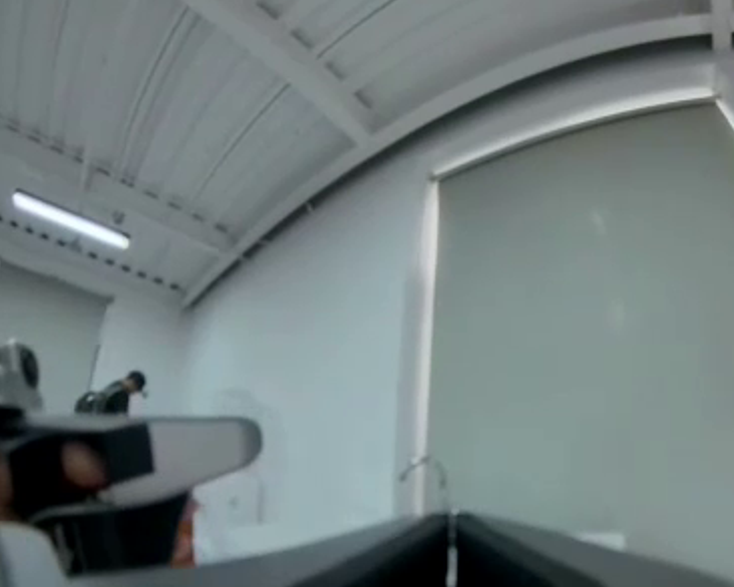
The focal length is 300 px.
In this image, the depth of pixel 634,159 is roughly 3.2 feet.
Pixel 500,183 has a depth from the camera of 4.7 feet.
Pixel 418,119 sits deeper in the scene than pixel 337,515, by 1.8 feet.
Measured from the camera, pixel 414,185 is 5.3 feet away.
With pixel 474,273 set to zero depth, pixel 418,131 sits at 1.8 feet.
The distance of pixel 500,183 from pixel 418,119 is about 1.9 feet.
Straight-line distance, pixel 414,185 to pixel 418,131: 1.6 feet.
